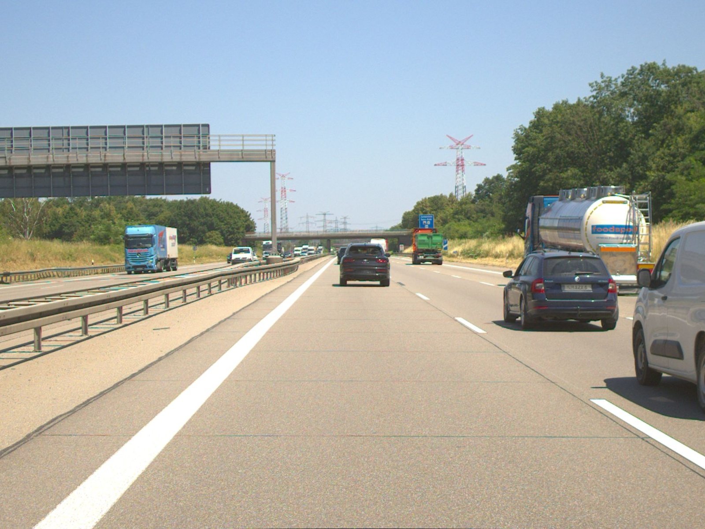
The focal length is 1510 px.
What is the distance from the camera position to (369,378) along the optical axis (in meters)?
17.8

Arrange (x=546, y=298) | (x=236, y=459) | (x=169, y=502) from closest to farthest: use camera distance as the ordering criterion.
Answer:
(x=169, y=502) < (x=236, y=459) < (x=546, y=298)

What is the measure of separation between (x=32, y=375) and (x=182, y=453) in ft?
23.0

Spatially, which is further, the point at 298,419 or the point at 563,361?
the point at 563,361

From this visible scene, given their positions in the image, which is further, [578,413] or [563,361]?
[563,361]

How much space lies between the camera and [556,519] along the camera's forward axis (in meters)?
8.58

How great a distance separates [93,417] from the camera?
13.5 metres

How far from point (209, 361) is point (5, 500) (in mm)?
10786

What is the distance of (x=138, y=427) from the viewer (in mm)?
12775

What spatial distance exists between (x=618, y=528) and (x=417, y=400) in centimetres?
681

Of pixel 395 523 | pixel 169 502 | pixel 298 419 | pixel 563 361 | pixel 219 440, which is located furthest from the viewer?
pixel 563 361

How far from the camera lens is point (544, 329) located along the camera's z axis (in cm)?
2680

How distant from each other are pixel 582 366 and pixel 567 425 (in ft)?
21.5

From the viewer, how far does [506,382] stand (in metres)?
17.3

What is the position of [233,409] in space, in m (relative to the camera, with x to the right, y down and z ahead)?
(-1.12, 1.36, 14.26)

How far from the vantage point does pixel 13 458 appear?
35.7ft

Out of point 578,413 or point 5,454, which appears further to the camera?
point 578,413

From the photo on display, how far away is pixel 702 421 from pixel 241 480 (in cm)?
525

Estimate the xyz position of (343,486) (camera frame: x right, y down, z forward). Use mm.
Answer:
(-56, 1413, 9659)

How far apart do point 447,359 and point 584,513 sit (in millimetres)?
11970

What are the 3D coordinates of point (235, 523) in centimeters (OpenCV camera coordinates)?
(-65, 143, 844)

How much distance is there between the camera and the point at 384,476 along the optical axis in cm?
1013

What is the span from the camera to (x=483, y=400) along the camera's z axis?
49.8 ft
